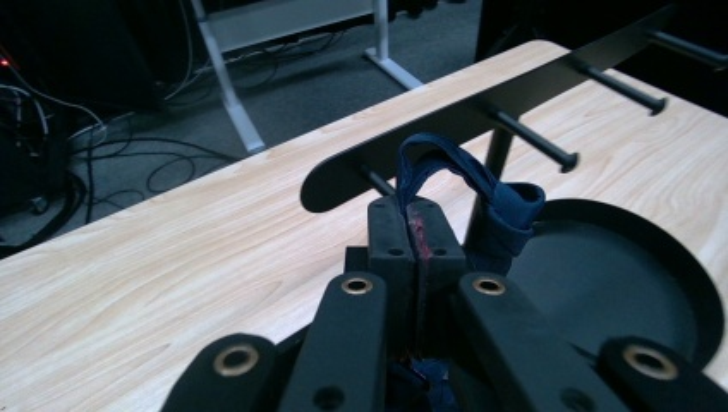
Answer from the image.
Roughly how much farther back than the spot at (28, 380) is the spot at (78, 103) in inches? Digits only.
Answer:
47
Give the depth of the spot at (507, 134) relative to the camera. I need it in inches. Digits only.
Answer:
8
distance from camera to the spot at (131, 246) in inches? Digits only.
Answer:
14
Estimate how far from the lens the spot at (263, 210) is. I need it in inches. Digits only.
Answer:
15
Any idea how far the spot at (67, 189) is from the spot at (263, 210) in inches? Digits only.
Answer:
53
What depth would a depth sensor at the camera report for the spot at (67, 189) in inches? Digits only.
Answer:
52
